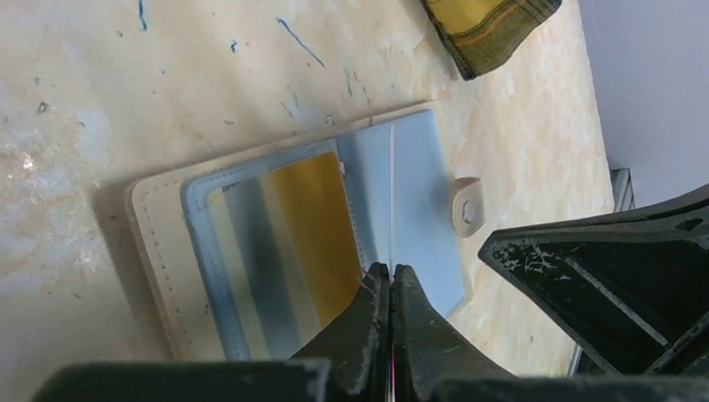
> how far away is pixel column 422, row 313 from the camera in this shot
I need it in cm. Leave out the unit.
10.0
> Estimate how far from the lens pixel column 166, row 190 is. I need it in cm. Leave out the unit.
12.8
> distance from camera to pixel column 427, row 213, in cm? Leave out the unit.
22.0
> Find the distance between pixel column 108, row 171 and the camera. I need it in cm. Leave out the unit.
12.1
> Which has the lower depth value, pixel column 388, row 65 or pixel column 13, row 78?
pixel column 13, row 78
